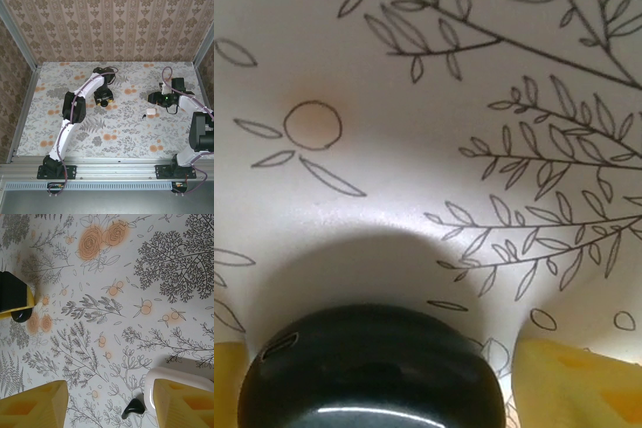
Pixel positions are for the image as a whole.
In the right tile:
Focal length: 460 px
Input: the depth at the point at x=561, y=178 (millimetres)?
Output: approximately 74 millimetres
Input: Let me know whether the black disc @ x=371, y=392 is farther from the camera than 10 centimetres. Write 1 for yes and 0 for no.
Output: 0
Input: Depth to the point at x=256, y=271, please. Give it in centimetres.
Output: approximately 8.1 centimetres
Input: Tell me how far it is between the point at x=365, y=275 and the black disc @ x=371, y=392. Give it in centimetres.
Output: approximately 2.0 centimetres
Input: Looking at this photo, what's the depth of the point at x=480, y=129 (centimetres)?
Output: approximately 6.8 centimetres
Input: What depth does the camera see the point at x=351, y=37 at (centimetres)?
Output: approximately 5.9 centimetres
